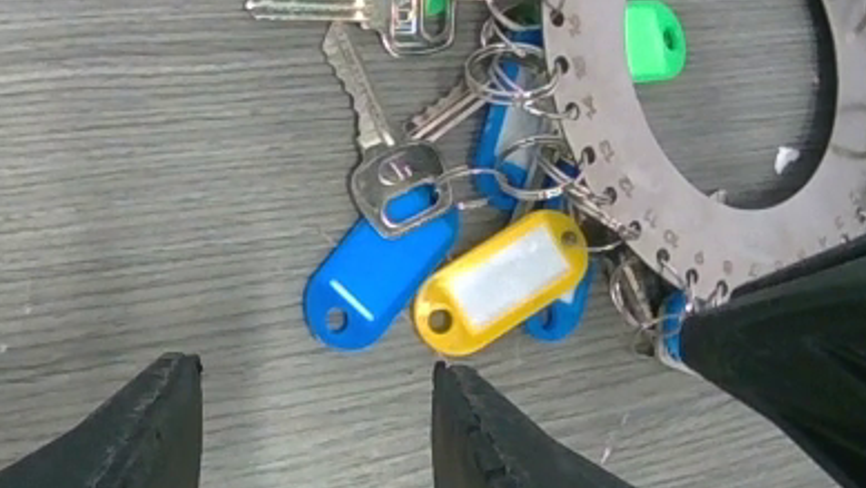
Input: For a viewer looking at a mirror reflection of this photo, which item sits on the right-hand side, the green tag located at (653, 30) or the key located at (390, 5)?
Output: the key
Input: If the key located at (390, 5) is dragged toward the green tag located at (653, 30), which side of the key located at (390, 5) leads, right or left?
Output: right
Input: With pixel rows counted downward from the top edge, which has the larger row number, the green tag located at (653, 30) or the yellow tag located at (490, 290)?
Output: the yellow tag
